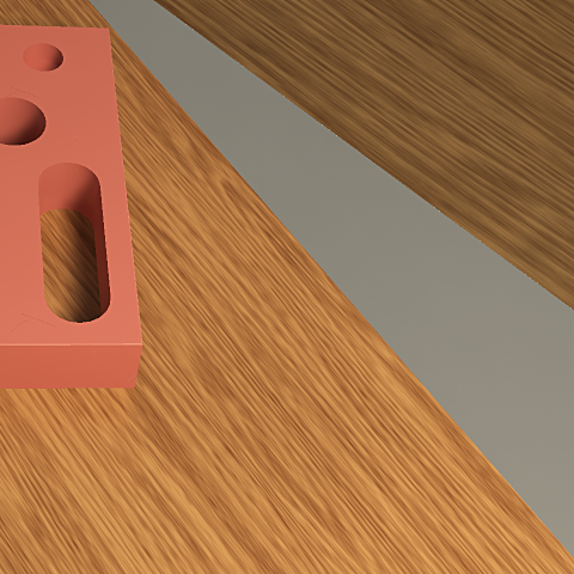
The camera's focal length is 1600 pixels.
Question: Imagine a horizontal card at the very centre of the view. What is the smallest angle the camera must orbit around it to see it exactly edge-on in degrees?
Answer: 50 deg

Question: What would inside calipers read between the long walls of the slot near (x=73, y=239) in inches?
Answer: 1 inch

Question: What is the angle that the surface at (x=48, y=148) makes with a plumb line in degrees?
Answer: 90 deg

